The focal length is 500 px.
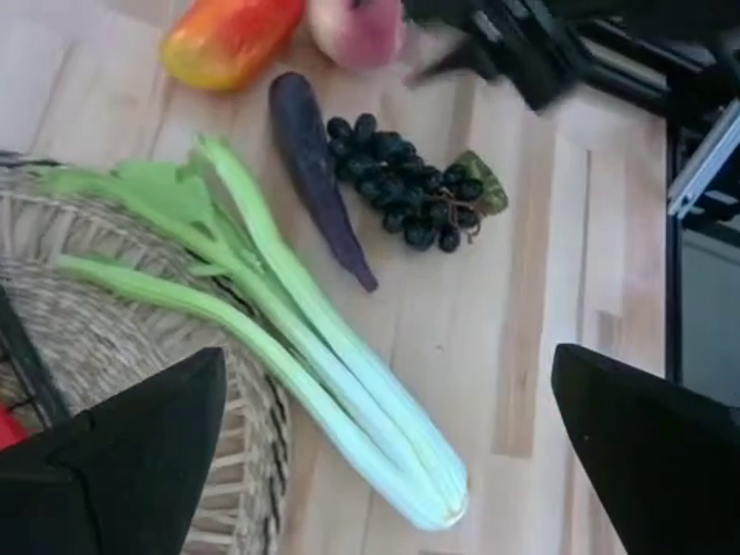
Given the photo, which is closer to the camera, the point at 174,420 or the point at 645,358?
the point at 174,420

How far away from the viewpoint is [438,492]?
325mm

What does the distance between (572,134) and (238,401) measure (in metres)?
0.399

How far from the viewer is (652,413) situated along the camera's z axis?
0.260 ft

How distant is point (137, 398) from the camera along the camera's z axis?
7.7 centimetres

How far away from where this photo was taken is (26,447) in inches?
2.40

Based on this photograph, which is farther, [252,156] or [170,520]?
[252,156]

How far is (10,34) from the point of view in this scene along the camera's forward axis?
32.2 cm

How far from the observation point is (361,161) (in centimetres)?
37.5

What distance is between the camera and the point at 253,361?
33.6cm

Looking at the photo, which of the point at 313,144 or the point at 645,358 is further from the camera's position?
the point at 645,358

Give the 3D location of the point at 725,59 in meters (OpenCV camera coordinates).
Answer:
(0.336, -0.206, 0.489)

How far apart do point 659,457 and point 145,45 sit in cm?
39.9

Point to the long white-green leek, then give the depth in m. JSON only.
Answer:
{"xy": [293, 333], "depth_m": 0.323}

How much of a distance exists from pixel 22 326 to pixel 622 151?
542mm

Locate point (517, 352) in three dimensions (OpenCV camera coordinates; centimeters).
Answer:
(12.2, 6.2, 42.1)

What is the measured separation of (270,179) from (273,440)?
187 mm

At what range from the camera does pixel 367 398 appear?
32.7 centimetres
